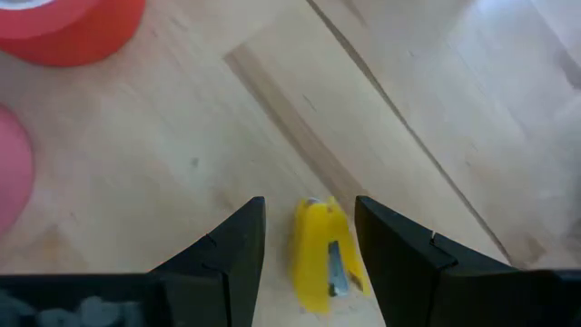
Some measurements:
What is the full left/right, up/down, forward/back move of the jaws toward the red tape roll at (64,33) (meters)? -> left by 0.081 m, up by 0.062 m, forward by 0.005 m
